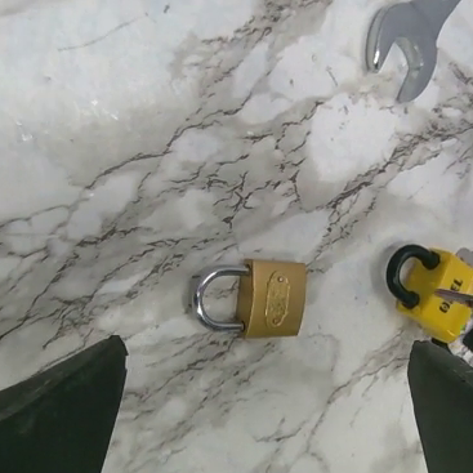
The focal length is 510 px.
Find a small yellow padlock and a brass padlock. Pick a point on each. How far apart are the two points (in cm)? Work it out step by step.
Small yellow padlock: pixel (437, 270), depth ≈ 29.5 cm
Brass padlock: pixel (272, 286), depth ≈ 23.6 cm
Gap in the image plane ≈ 9.5 cm
Depth gap = 29.5 - 23.6 = 5.9 cm
Distance = √(gap in the image plane² + depth gap²) = √(9.5² + 5.9²) = 11.2 cm
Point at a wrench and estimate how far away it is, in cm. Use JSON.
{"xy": [411, 25], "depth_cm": 27.0}
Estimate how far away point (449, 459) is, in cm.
11.4
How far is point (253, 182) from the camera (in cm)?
23.5
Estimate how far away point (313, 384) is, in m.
0.28
